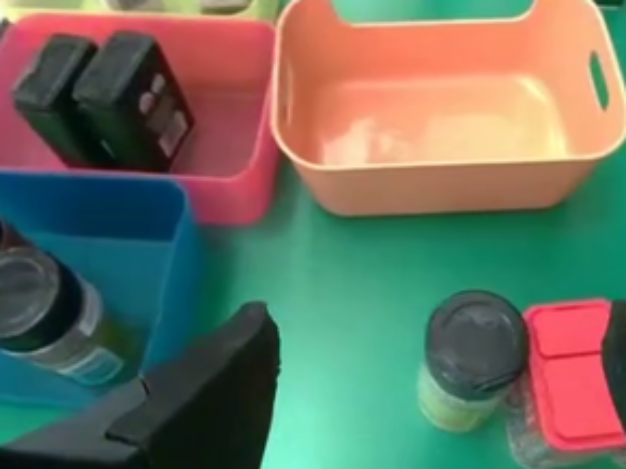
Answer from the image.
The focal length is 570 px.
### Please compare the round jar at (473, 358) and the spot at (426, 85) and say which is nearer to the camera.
round jar at (473, 358)

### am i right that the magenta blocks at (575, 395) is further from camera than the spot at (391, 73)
no

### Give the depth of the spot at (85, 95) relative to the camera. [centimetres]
35.3

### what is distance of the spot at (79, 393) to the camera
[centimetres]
35.8

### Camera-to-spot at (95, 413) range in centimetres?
6.8

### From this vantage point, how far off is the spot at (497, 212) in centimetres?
38.2

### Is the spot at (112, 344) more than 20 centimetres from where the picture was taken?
yes

